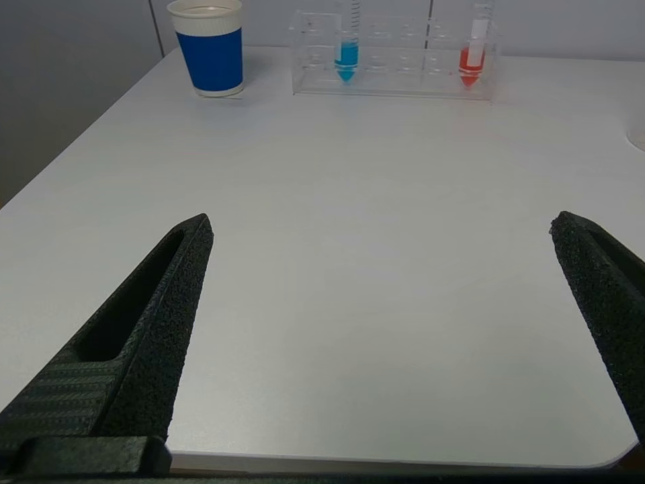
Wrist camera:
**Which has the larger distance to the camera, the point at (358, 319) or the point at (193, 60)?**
The point at (193, 60), by depth.

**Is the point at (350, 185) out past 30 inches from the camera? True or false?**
False.

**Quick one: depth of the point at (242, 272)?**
Roughly 11.9 inches from the viewpoint.

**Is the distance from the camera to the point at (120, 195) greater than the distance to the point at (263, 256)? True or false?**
True.

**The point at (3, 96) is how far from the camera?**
Roughly 31.5 inches from the viewpoint.

